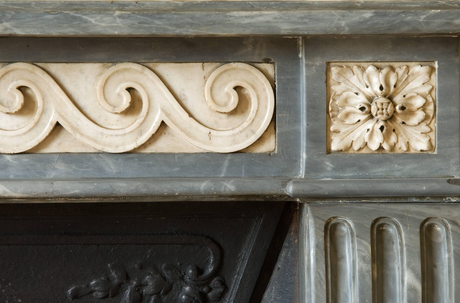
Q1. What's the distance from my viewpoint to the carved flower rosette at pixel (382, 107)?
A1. around 23.8 inches

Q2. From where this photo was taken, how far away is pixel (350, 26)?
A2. around 23.2 inches

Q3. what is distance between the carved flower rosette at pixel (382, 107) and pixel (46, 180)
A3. around 15.2 inches

